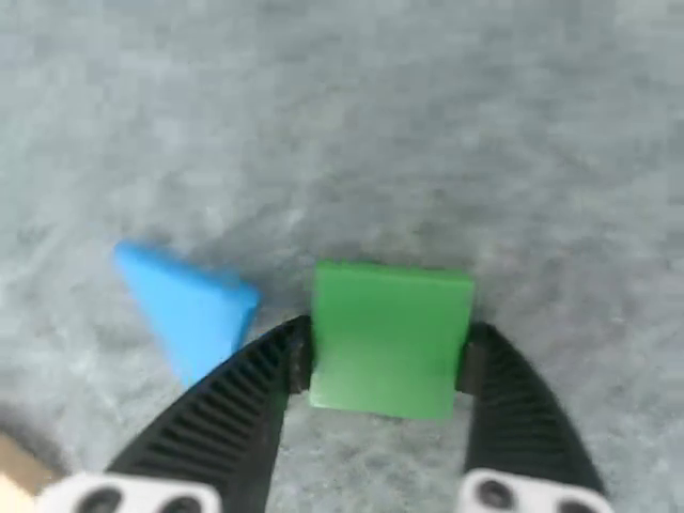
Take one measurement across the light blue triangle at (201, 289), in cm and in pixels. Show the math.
True size ≈ 2.3 cm
Edges: (148, 318), (232, 273)
Size in pixels = √((232 − 148)² + (318 − 273)²) = 95 px
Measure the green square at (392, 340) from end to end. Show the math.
True size ≈ 3.4 cm
Edges: (314, 335), (460, 346)
Size in pixels = √((460 − 314)² + (346 − 335)²) = 146 px
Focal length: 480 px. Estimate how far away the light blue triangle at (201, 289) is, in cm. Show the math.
Distance = focal length × true size ÷ size in pixels = 480 × 2.3 ÷ 95 = 11.6 cm
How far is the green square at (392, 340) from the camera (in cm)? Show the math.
Distance = focal length × true size ÷ size in pixels = 480 × 3.4 ÷ 146 = 11.2 cm
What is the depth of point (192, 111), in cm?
10.8
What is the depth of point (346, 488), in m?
0.133
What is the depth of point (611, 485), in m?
0.128
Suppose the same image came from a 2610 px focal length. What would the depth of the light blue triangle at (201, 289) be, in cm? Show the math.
Distance = focal length × true size ÷ size in pixels = 2610 × 2.3 ÷ 95 = 63.2 cm
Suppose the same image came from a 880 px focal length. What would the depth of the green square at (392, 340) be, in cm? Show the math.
Distance = focal length × true size ÷ size in pixels = 880 × 3.4 ÷ 146 = 20.5 cm
